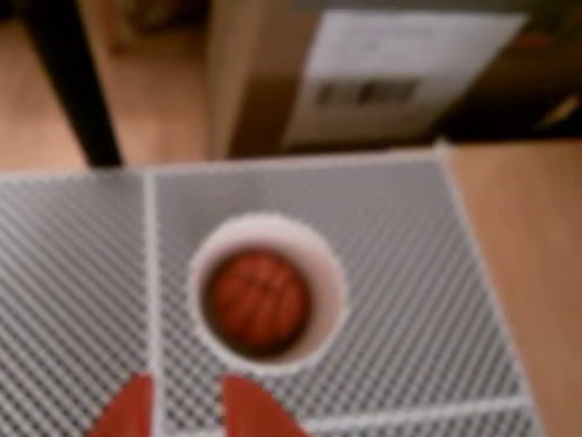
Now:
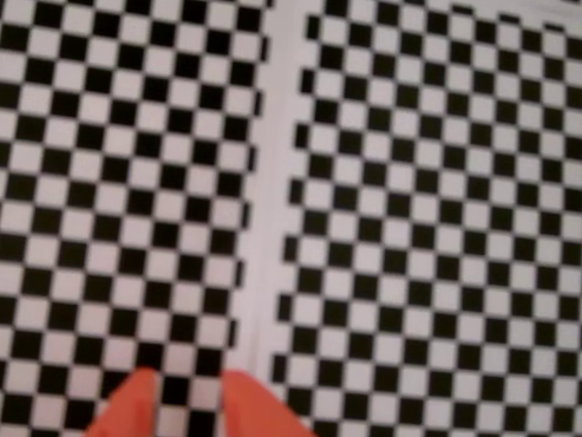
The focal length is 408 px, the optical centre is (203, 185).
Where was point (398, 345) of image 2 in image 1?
out of view
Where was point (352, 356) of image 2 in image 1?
out of view
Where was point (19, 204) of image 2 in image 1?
out of view
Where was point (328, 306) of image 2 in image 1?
out of view
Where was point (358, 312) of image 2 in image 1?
out of view
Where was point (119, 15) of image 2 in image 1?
out of view
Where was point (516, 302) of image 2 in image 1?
out of view
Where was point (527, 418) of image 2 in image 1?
out of view
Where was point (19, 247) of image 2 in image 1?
out of view
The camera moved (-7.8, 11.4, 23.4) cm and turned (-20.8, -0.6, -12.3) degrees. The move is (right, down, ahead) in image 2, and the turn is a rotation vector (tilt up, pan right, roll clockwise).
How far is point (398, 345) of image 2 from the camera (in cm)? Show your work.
Same point in image 1: out of view, so can't triangulate
Estimated depth: about 9.3 cm
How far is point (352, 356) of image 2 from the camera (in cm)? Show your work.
Same point in image 1: out of view, so can't triangulate
Estimated depth: about 9.2 cm
